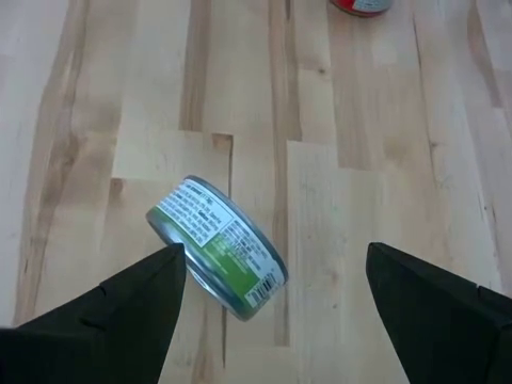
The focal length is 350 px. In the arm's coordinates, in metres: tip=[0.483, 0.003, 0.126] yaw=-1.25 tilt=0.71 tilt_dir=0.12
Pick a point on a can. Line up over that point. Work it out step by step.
Can: at (196, 219)
Going straight down, the gripper lands at: (248, 277)
Offset right in the picture ≈ -0.027 m
Offset up in the picture ≈ 0.027 m
Picture right, in the arm's axes = (cos(yaw), sin(yaw)) = (cos(-1.25), sin(-1.25)) = (0.315, -0.949)
Picture up, in the arm's axes = (-sin(yaw), cos(yaw)) = (0.949, 0.315)
Move = offset right × picture right + offset up × picture up = -0.027 × (0.315, -0.949) + 0.027 × (0.949, 0.315) = (0.017, 0.034) m
Target = tip + move = (0.483, 0.003) + (0.017, 0.034) = (0.500, 0.037) m
Length of the move = √(0.017² + 0.034²) = 0.038 m
Lined up to begin with (within 0.02 m)? 0.038 ≥ 0.02, so no
